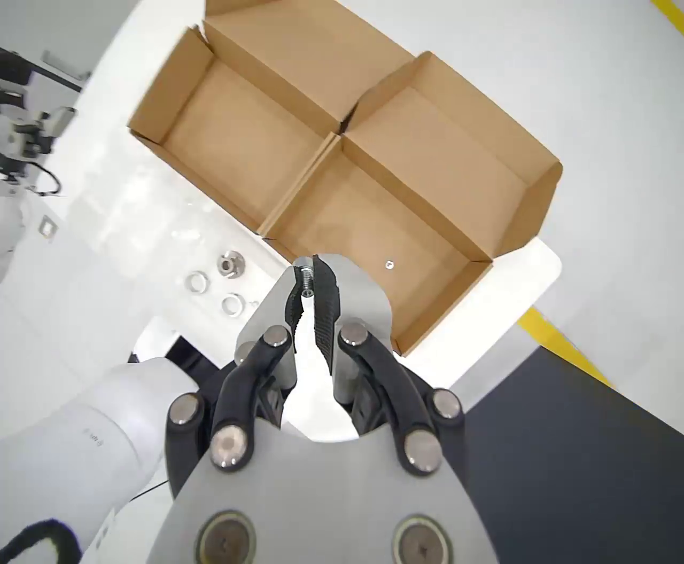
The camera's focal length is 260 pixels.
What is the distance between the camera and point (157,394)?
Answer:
0.528m.
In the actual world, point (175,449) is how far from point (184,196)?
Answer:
0.550m.
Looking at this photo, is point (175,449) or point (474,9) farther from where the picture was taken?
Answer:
Point (474,9).
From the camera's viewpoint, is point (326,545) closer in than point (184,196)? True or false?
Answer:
True.
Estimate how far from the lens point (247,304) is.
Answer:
0.523m.
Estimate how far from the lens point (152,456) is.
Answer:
0.465m.
